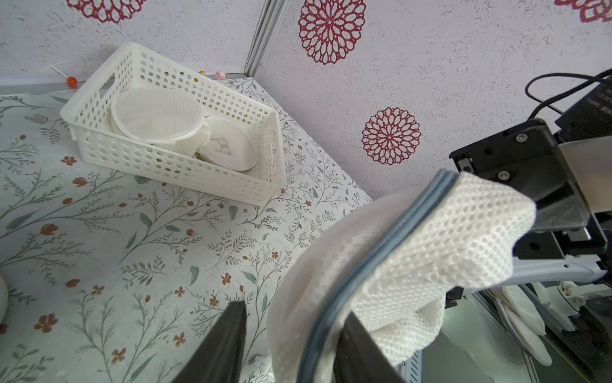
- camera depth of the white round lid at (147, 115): 0.406 m
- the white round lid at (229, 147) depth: 0.510 m
